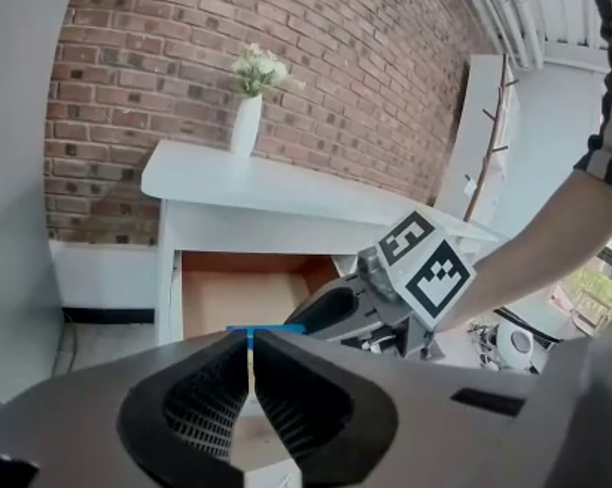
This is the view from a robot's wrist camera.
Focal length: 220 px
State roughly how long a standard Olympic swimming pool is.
A standard Olympic swimming pool is 50 metres long.
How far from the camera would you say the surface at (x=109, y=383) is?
48 mm
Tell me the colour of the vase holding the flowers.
The vase is white.
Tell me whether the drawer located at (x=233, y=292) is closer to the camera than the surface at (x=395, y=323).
No
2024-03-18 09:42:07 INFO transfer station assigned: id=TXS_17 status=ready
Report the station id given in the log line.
TXS_17
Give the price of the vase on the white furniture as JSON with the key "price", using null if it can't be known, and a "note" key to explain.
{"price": null, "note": "The photo can't show what the vase cost."}
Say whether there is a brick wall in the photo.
Yes, there is.
